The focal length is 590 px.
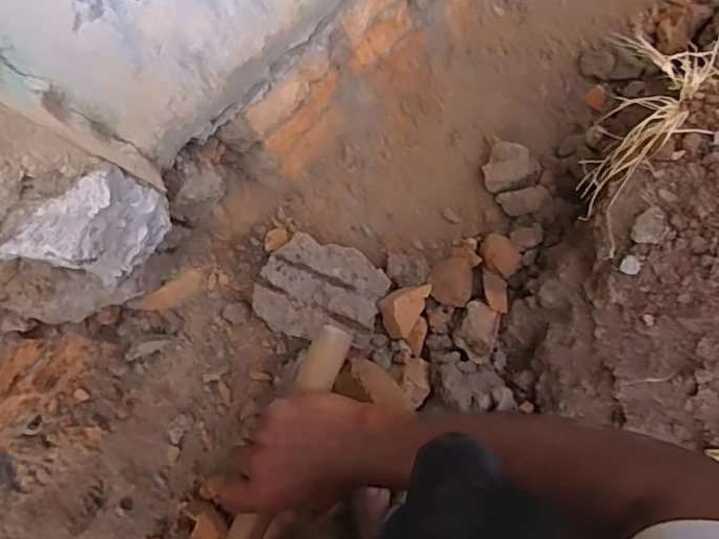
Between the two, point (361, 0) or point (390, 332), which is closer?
point (361, 0)

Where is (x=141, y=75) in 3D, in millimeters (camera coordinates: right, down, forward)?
(-150, -137, 419)

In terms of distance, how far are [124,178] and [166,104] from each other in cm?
8.3

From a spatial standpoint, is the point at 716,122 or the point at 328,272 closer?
the point at 716,122

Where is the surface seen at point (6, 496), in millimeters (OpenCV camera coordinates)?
(-404, 259, 744)

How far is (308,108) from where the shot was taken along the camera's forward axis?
664mm

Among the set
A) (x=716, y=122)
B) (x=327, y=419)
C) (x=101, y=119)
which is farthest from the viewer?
(x=716, y=122)

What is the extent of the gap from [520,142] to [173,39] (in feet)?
1.60

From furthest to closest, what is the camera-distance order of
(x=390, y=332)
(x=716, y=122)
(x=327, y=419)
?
(x=390, y=332) > (x=716, y=122) > (x=327, y=419)

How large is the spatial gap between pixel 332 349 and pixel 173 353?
298 millimetres

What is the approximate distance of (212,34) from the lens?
0.45 meters

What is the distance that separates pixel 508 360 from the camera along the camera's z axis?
2.249 ft

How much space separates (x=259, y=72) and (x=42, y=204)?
0.24 metres

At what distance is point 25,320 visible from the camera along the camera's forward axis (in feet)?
1.88

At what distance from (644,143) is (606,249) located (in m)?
0.11

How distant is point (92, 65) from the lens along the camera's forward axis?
377 mm

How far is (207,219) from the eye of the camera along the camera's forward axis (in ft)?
2.29

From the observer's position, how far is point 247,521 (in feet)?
1.71

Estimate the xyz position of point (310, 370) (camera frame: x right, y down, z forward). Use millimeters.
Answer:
(-40, 85, 523)

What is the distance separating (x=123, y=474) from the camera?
741 mm

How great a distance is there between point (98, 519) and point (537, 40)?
81.3 cm

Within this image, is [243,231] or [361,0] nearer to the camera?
[361,0]

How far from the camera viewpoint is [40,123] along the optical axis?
0.30 metres
